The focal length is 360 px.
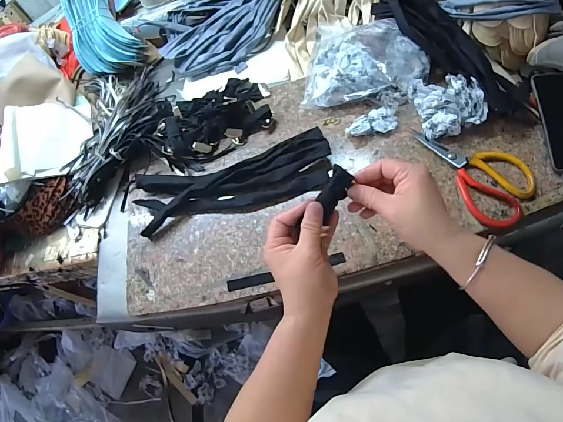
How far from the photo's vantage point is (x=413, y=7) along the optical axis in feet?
1.636

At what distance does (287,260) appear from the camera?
0.351 meters

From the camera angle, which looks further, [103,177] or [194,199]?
[103,177]

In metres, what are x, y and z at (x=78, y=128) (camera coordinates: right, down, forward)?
(-0.417, -0.156, 0.643)

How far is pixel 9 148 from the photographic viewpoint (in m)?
0.541

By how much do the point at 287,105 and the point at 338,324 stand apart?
0.387 meters

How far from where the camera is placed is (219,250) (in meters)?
0.498

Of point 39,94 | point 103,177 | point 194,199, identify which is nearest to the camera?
point 194,199

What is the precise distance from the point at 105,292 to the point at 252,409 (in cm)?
32.6

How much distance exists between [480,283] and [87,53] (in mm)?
843

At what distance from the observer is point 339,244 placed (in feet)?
1.498

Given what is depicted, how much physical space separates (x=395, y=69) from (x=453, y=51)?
10.2cm

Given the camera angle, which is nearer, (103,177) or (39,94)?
(103,177)

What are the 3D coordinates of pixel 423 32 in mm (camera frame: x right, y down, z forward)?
(231, -285, 503)

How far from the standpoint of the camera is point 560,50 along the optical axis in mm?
379

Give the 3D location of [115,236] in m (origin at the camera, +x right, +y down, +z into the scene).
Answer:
(-0.280, 0.049, 0.568)

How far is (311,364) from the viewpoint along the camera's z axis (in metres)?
0.354

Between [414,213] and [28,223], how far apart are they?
70.0cm

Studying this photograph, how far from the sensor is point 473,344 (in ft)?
1.519

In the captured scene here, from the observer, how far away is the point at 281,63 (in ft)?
2.056

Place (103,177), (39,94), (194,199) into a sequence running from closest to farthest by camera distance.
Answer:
(194,199)
(103,177)
(39,94)

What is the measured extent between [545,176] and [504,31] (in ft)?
0.768

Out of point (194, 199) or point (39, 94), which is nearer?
point (194, 199)
